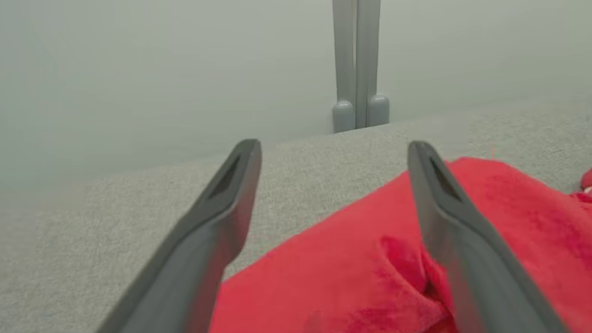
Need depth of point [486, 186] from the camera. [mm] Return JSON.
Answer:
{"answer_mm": 192}
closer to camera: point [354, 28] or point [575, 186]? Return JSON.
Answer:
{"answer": "point [575, 186]"}
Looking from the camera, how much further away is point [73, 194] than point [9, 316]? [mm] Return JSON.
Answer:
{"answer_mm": 90}
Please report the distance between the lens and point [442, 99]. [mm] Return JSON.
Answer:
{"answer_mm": 678}
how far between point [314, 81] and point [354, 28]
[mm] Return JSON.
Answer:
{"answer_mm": 110}
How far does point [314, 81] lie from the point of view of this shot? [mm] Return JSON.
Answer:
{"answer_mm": 614}
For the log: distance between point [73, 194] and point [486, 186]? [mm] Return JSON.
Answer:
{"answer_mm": 317}
